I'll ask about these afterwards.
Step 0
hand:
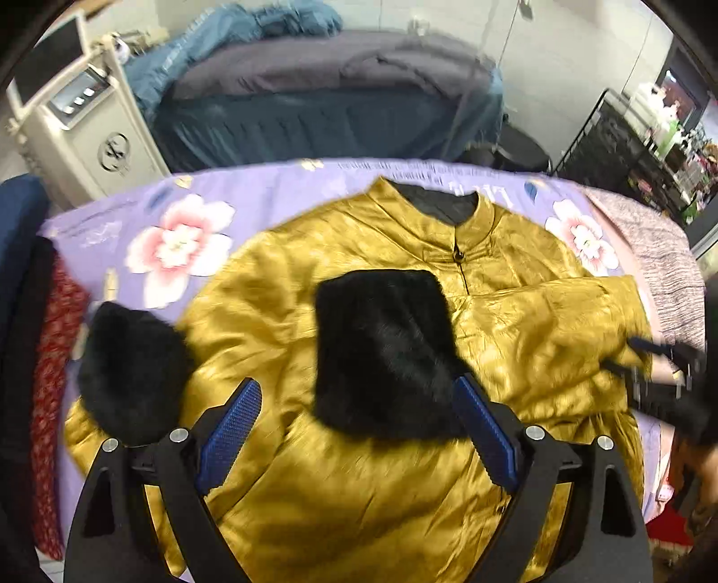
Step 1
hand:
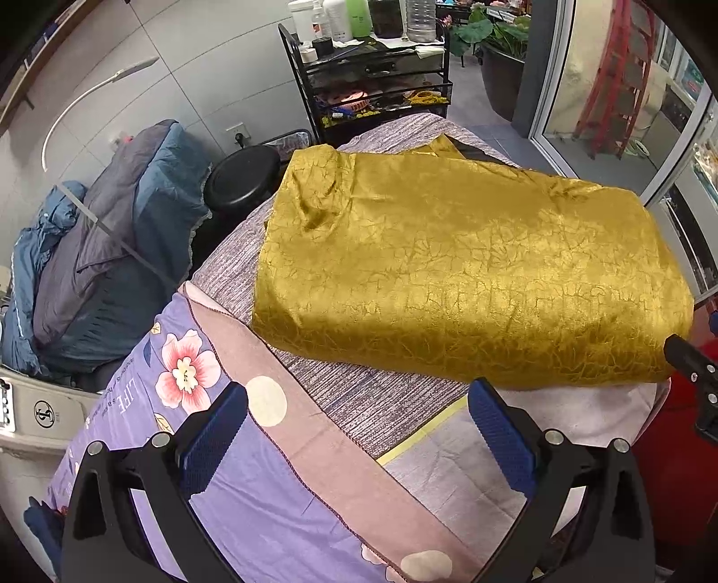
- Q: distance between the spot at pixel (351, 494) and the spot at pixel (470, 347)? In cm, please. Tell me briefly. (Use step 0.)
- I'd say 15.3 centimetres.
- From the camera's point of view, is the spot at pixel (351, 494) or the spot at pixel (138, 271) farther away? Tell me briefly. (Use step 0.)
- Farther: the spot at pixel (138, 271)
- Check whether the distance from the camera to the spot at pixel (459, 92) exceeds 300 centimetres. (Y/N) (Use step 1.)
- N
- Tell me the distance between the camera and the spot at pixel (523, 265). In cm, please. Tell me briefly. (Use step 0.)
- That's 27.0 centimetres.
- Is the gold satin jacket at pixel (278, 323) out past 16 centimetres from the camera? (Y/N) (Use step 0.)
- Y
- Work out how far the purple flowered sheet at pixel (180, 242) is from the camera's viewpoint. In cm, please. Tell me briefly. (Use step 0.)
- I'd estimate 29.0 centimetres.
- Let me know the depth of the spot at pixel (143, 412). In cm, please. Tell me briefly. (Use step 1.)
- 38.0 centimetres.
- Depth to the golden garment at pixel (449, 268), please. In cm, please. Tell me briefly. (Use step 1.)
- 21.5 centimetres.
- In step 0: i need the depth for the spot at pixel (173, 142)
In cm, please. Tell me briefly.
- About 96.4 centimetres.
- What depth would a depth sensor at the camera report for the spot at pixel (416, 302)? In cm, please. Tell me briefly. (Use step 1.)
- Approximately 21.6 centimetres.
